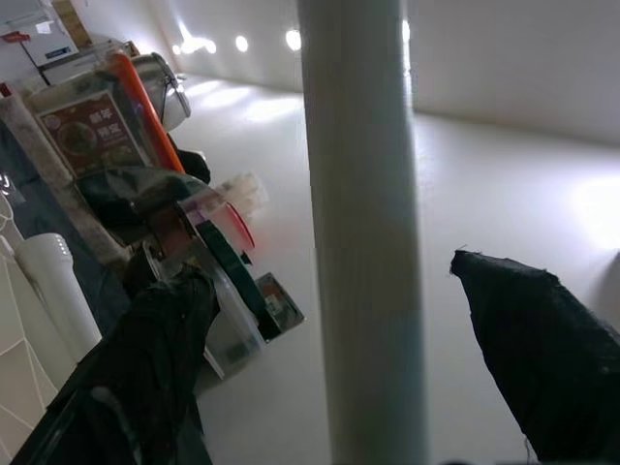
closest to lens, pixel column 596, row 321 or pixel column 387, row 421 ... Pixel column 596, row 321.
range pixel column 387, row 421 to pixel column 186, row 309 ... 2.3 inches.
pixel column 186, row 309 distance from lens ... 3.4 inches.
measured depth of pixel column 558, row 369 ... 2.7 inches.
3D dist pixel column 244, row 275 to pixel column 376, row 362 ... 37.5 inches.
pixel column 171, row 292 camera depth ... 3.3 inches.
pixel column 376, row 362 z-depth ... 3.9 inches.
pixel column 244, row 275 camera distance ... 40.6 inches.
